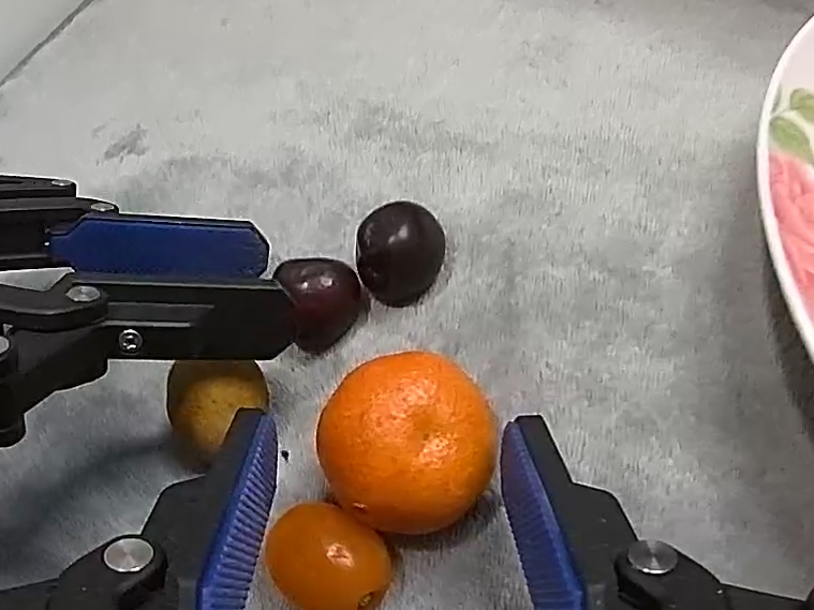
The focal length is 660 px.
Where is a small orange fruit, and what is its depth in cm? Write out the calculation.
Location: (409, 430)
Edges: (368, 363), (449, 525)
Size in the image = sqrt((449 - 368)**2 + (525 - 363)**2) = 181 px
Real size ~ 3.6 cm
Depth = focal length * real size / size in the image = 660 * 3.6 / 181 = 13.1 cm
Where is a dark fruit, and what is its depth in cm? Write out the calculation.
Location: (403, 247)
Edges: (400, 202), (400, 306)
Size in the image = 306 - 202 = 104 px
Real size ~ 2.6 cm
Depth = focal length * real size / size in the image = 660 * 2.6 / 104 = 16.5 cm
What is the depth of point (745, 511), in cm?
11.3
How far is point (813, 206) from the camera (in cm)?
12.0
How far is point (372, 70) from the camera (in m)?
0.230
